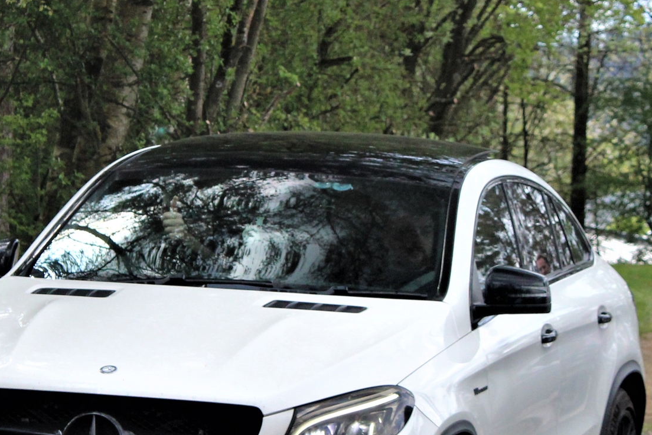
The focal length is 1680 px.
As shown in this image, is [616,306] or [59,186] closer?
[616,306]

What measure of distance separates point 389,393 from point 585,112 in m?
38.2

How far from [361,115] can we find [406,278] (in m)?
17.0

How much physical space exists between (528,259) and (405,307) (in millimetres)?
1382

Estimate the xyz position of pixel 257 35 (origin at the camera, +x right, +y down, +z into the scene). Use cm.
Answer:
(-70, -185, 1715)

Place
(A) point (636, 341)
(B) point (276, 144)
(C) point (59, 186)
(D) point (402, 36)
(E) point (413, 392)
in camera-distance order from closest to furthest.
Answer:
(E) point (413, 392) → (B) point (276, 144) → (A) point (636, 341) → (C) point (59, 186) → (D) point (402, 36)

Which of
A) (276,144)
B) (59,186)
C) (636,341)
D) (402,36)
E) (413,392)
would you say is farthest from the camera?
(402,36)

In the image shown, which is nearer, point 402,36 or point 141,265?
point 141,265

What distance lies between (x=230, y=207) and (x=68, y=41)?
7.50 meters

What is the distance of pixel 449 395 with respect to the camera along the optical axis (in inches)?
228

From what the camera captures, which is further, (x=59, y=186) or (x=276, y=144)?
(x=59, y=186)

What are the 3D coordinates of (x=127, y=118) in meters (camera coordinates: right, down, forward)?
(-1.66, -0.83, 14.04)

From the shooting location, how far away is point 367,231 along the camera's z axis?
21.5ft

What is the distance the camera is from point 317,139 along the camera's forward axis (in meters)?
7.35

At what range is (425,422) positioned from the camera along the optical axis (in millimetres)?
5542

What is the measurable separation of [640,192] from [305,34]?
23.6 meters

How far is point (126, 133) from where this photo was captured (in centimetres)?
1410

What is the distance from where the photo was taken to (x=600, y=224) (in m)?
45.4

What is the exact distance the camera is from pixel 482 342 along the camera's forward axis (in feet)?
20.6

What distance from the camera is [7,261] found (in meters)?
6.80

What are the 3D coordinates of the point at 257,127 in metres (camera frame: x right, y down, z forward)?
(-0.73, -0.95, 17.90)

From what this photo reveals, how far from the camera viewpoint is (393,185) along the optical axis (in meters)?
6.82

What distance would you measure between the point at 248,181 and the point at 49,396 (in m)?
1.74
